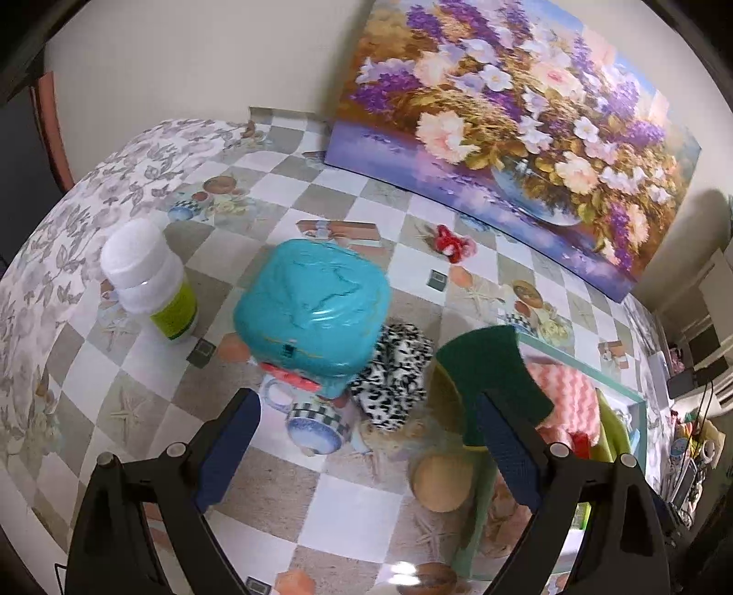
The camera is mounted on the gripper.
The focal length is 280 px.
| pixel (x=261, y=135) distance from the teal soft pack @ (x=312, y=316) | 42.3 centimetres |
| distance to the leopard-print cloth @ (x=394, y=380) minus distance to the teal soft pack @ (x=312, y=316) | 4.0 centimetres |
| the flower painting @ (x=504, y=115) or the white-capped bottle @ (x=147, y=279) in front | the white-capped bottle |
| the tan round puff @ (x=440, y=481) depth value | 17.9 centimetres |
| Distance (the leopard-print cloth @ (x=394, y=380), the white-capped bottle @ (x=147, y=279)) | 18.1 centimetres |
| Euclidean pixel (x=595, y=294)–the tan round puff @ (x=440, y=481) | 42.2 centimetres |
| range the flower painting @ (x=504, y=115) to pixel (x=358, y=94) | 19.8 centimetres |
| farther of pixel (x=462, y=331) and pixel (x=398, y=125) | pixel (x=398, y=125) |
